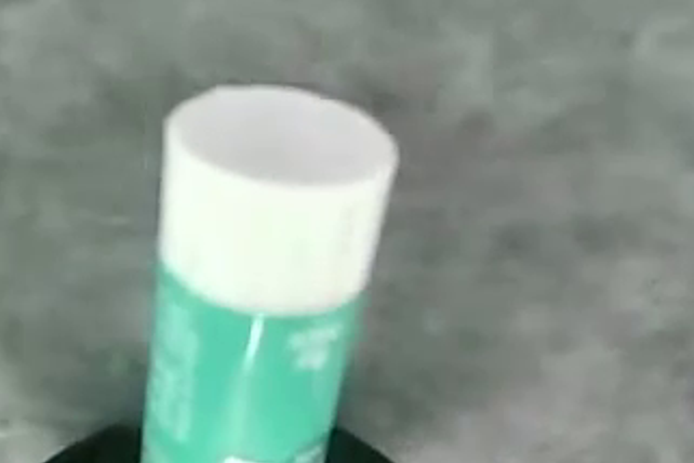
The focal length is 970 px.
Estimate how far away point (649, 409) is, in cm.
12.4
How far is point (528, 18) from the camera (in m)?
0.092
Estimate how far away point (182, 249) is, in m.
0.090
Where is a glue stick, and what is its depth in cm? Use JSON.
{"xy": [251, 182], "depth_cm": 8.2}
